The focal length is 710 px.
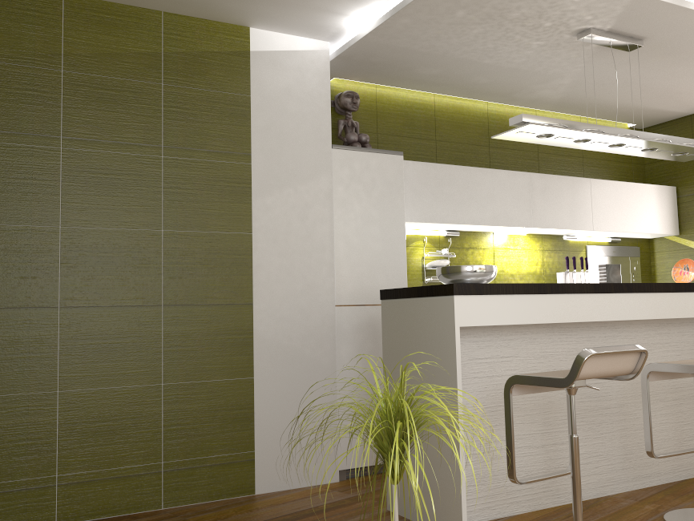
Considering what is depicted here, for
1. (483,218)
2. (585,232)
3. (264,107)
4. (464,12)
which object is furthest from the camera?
(585,232)

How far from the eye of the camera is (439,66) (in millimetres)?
4791

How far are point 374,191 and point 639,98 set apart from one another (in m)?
2.52

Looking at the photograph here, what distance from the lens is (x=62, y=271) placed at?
12.2 ft

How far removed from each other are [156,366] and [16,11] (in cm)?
198

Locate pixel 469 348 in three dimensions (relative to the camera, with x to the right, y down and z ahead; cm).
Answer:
(60, 43, 346)

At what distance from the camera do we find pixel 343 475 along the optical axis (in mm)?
4372

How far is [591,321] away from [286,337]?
175 centimetres

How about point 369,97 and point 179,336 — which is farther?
point 369,97

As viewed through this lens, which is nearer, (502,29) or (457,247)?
(502,29)

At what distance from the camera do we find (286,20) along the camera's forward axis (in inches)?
165

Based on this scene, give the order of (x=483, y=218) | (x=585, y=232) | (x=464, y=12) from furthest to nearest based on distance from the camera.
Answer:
(x=585, y=232)
(x=483, y=218)
(x=464, y=12)

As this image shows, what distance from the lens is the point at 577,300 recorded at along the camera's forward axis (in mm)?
3539

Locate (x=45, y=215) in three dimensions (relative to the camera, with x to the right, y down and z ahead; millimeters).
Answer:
(-1544, -233, 3687)

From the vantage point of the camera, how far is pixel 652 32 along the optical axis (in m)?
4.24

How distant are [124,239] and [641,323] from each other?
293 cm

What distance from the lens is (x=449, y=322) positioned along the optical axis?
322cm

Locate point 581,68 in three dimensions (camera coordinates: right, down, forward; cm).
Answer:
(163, -133, 487)

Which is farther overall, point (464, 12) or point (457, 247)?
point (457, 247)

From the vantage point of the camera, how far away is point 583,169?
616cm

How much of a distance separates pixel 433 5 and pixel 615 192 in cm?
281

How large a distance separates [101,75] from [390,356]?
2163 mm

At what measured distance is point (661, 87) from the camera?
5326 millimetres
